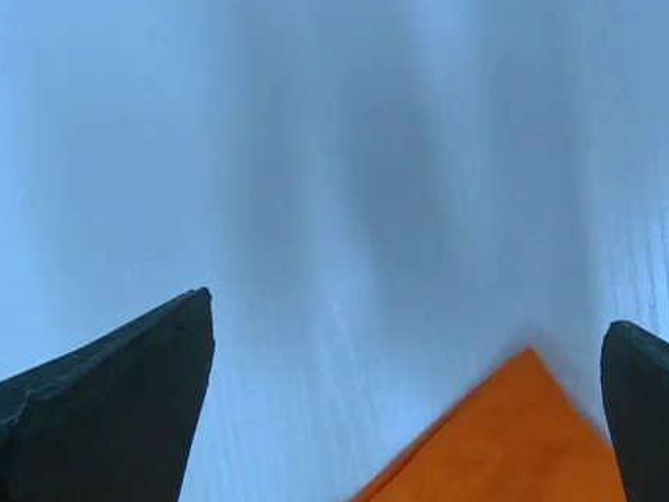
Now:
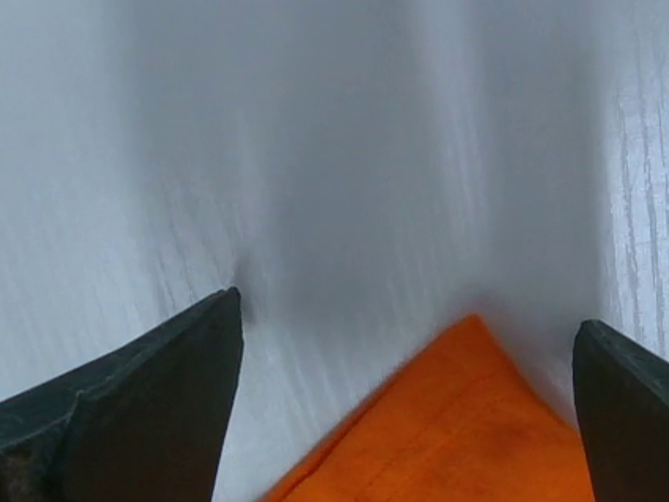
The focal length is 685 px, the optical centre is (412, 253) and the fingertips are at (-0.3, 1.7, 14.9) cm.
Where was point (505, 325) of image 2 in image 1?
[555, 358]
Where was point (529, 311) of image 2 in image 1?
[572, 347]
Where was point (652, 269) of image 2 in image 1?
out of view
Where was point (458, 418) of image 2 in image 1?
[514, 436]
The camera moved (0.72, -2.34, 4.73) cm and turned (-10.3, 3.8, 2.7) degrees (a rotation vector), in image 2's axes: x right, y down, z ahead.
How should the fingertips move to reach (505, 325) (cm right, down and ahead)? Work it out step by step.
Same point in image 1: (555, 358)
Lens distortion: small
Corrected for the turn = (555, 358) rotated by (10.3, -3.8, -2.7) degrees = (509, 228)
Disparity in y = 228 − 325 = -97 px
Pixels from centre = 228 − 253 = -25 px
Depth = (focal length × move down − pixels from centre × move ahead) / disparity = (685 × (-2.34) − (-25) × 4.73) / (-97) = (-1602.9 − (-118.25)) / (-97) = -1484.65 / (-97) = 15.3 cm
Right of the camera = (x − centre x) × depth / focal length = (505 − 412) × 15.3 / 685 = 2.1 cm
Down from the camera = (y − centre y) × depth / focal length = (325 − 253) × 15.3 / 685 = 1.6 cm
From the fingertips = (right, down, depth) − fingertips = (2.1, 1.6, 15.3) − (-0.3, 1.7, 14.9) = (2.4, -0.1, 0.4) cm
Would closing now pinch that exact spot? maybe
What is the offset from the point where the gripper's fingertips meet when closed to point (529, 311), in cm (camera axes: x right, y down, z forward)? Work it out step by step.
Same point in image 1: (572, 347)
Lens distortion: small
Corrected for the turn = (572, 347) rotated by (10.3, -3.8, -2.7) degrees = (525, 216)
Disparity in y = 216 − 311 = -95 px
Pixels from centre = 216 − 253 = -37 px
Depth = (focal length × move down − pixels from centre × move ahead) / disparity = (685 × (-2.34) − (-37) × 4.73) / (-95) = (-1602.9 − (-175.01)) / (-95) = -1427.89 / (-95) = 15.0 cm
Right of the camera = (x − centre x) × depth / focal length = (529 − 412) × 15.0 / 685 = 2.6 cm
Down from the camera = (y − centre y) × depth / focal length = (311 − 253) × 15.0 / 685 = 1.3 cm
From the fingertips = (right, down, depth) − fingertips = (2.6, 1.3, 15.0) − (-0.3, 1.7, 14.9) = (2.9, -0.4, 0.1) cm
Would closing now pinch that exact spot? maybe
